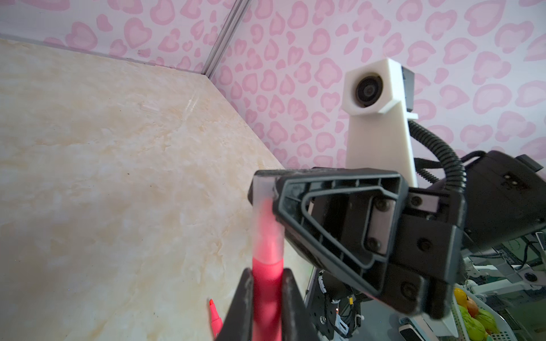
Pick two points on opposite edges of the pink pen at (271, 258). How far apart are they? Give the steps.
Real size: about 1.3 cm
Edges: (253, 258), (283, 258)
Size in the image = 283 - 253 = 30 px
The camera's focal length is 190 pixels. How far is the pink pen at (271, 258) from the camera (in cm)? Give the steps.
Depth = focal length * real size / size in the image = 190 * 1.3 / 30 = 8.2 cm
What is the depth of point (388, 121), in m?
0.133
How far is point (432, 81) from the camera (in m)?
0.532
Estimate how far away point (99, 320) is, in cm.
21.1
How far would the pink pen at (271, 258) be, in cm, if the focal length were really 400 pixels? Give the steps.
Depth = focal length * real size / size in the image = 400 * 1.3 / 30 = 17.3 cm
